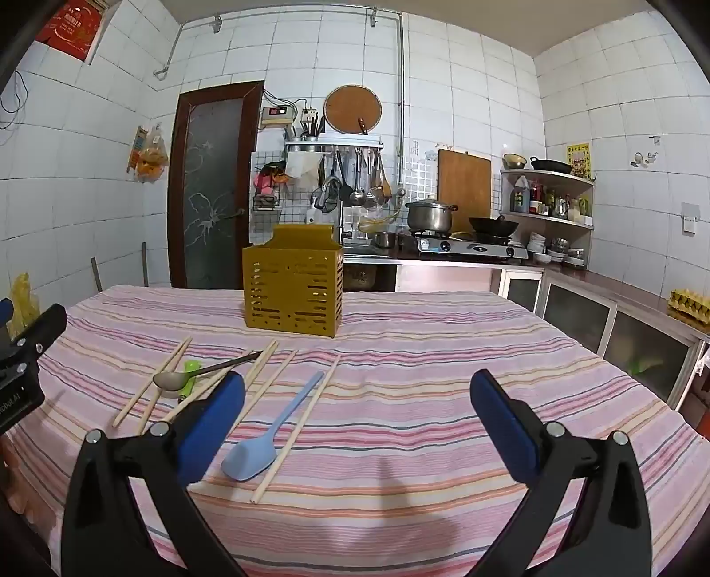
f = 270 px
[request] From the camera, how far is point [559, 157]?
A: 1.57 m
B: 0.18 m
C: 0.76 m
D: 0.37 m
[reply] A
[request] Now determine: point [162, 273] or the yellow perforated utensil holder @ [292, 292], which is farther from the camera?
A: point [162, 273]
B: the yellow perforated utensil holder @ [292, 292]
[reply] A
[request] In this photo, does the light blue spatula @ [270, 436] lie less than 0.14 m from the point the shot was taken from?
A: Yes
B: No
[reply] B
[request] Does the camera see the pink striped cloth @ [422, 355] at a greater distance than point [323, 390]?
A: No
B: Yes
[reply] B
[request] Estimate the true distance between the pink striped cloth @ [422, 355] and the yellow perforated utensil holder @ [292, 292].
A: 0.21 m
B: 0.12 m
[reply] A
